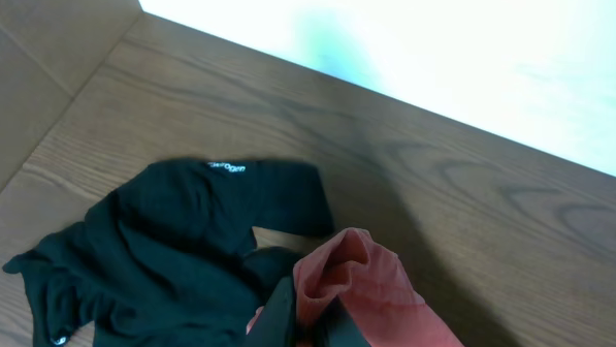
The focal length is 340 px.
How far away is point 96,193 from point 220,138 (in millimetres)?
200

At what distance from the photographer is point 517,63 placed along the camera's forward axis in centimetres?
45.3

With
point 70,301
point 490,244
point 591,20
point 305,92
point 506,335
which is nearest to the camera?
point 591,20

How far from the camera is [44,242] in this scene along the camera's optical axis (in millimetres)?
428

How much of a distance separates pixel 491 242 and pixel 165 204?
488 mm

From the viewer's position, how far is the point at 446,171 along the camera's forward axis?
1.814 feet

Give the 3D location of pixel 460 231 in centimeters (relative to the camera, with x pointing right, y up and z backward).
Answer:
(23.5, -9.0, -51.6)

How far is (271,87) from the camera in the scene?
59.2 centimetres

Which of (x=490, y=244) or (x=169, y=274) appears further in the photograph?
(x=490, y=244)

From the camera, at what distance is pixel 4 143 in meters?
0.468

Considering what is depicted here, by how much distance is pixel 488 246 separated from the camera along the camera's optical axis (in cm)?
51.0

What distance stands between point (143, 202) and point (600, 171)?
2.438ft

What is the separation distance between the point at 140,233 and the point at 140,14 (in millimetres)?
447

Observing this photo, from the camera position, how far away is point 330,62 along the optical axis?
0.581m

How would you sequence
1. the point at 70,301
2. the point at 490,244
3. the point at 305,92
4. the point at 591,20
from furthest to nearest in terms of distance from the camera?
the point at 305,92 > the point at 490,244 > the point at 70,301 > the point at 591,20

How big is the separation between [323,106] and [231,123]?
159 mm

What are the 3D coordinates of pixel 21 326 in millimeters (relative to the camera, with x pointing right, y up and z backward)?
(-368, -196, -423)

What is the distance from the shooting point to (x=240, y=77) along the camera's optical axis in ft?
1.954

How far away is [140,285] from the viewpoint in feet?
1.300

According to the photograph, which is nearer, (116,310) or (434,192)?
(116,310)

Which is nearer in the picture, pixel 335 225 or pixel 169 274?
pixel 169 274

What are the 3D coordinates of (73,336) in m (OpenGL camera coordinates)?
(-0.300, -0.208, -0.422)

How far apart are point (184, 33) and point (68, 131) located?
0.867 feet
